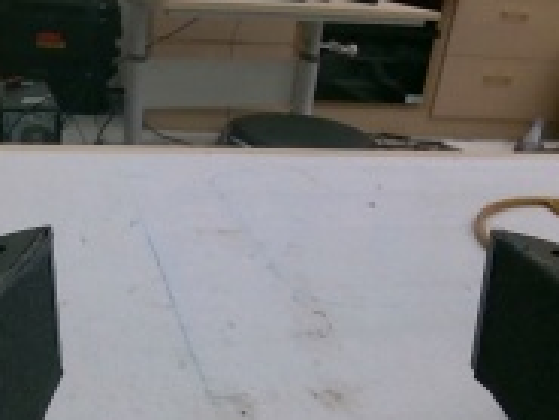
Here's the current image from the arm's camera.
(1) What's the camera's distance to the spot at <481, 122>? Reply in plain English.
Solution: In this image, the depth of the spot at <481, 122> is roughly 324 cm.
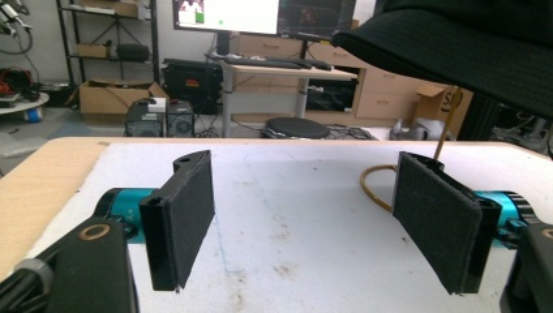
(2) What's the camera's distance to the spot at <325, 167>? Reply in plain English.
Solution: In this image, the depth of the spot at <325, 167> is roughly 41 cm.
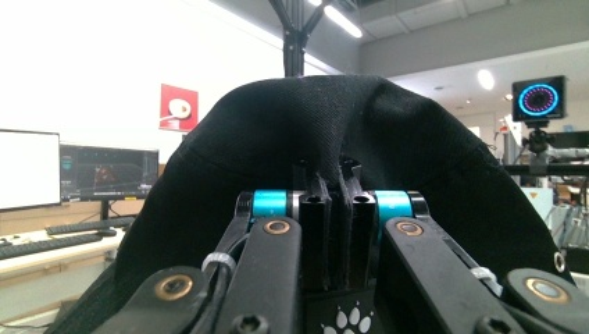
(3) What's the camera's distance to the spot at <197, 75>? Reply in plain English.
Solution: In this image, the depth of the spot at <197, 75> is roughly 374 cm.
